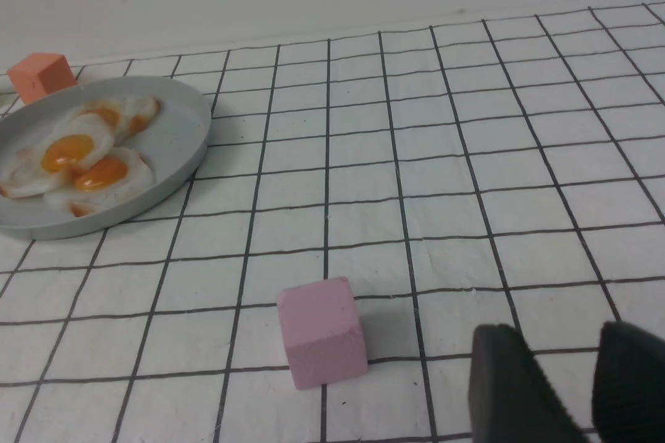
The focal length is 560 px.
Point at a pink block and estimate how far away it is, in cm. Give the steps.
Pixel: (322, 331)
Opposite edges: (309, 283), (333, 382)
Apparent size = √((333 - 309)² + (382 - 283)²) = 102 px
True size ≈ 4.7 cm
Distance = focal length · true size / apparent size = 560 · 4.7 / 102 = 25.8 cm
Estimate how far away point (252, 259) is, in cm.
33.0
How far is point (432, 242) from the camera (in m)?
0.323
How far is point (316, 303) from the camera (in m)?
0.252
